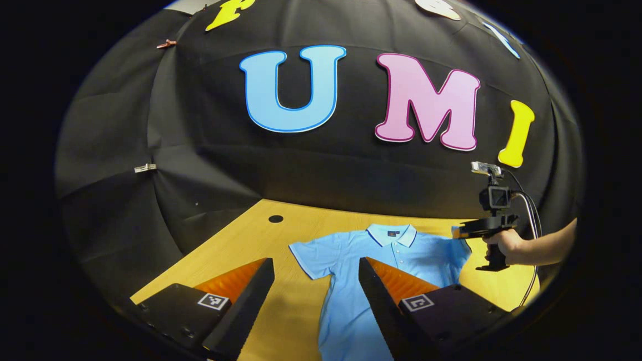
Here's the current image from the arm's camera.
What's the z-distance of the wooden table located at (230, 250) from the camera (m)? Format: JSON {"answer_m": 0.41}
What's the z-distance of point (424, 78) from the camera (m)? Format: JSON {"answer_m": 0.36}
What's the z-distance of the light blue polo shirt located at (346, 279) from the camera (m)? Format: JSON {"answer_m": 0.35}
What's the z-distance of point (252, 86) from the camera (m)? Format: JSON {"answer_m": 0.45}
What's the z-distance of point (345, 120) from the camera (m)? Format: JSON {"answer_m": 0.47}
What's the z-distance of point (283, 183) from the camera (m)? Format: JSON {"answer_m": 0.64}
